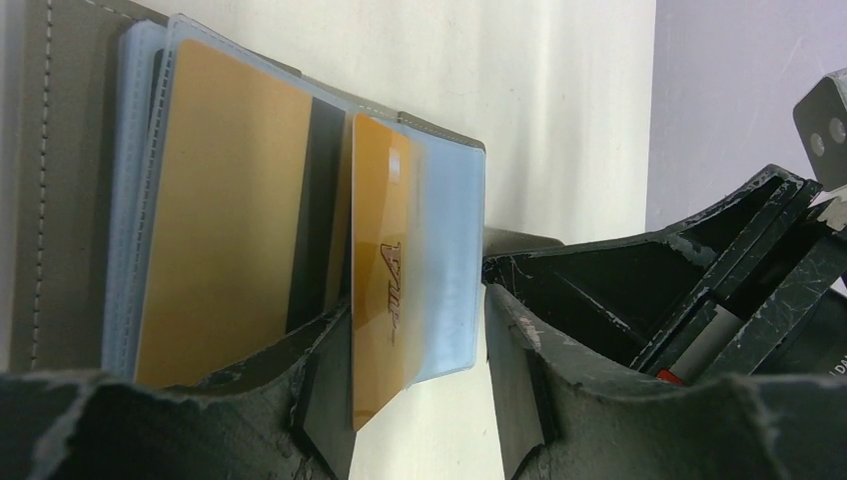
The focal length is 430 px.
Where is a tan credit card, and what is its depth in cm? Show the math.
Pixel: (387, 322)
Edges: (384, 125), (387, 401)
Span in the image = √((387 - 384)² + (401 - 125)²) = 276 px
True span ≈ 8.9 cm
Depth = focal length · true span / span in the image = 430 · 8.9 / 276 = 13.9 cm
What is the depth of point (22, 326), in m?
0.078
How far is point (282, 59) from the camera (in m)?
0.120
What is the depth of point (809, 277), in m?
0.134
